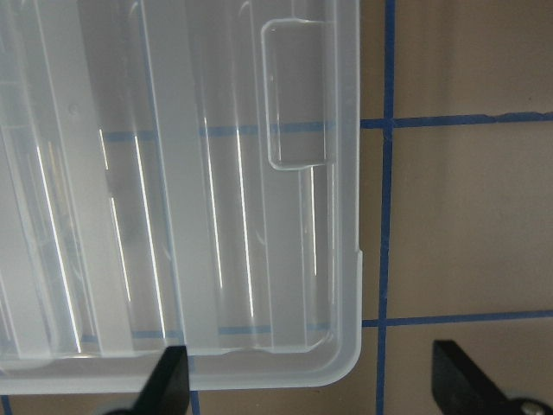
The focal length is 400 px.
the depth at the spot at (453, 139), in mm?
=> 431 millimetres
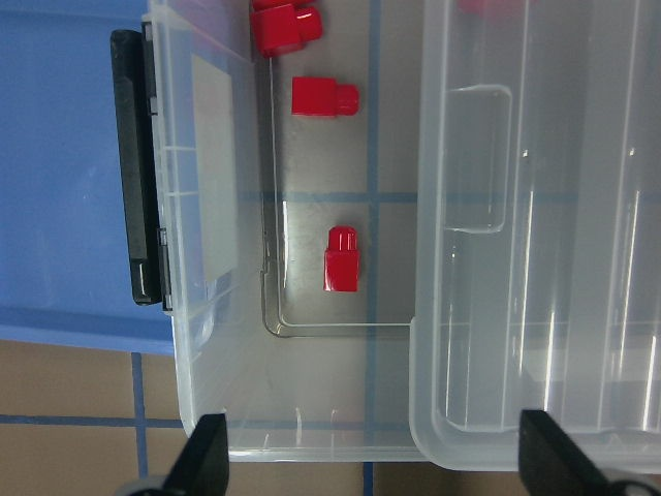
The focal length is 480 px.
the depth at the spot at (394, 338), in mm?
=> 479 millimetres
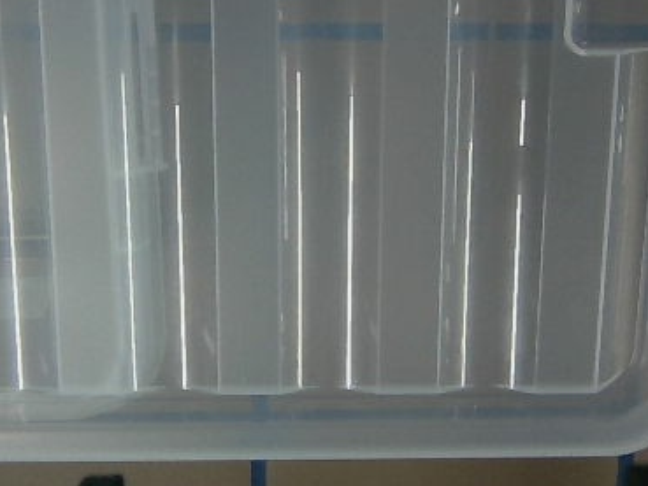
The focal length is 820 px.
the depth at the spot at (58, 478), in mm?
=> 521 millimetres
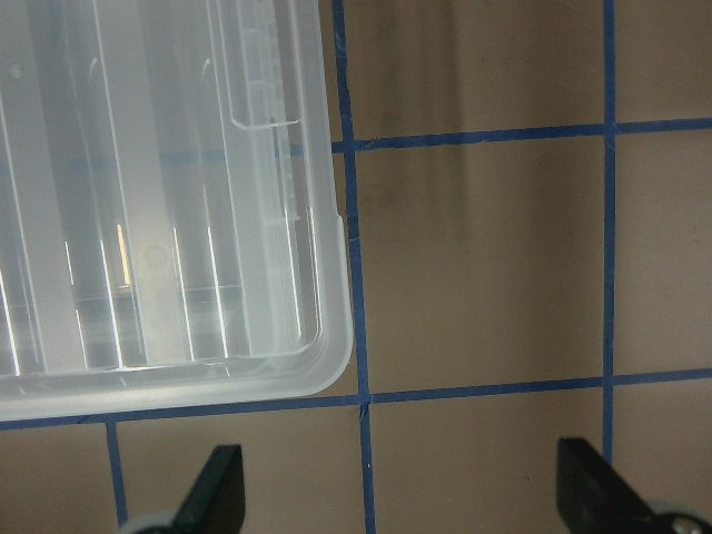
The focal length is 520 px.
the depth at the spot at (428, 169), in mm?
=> 470 millimetres
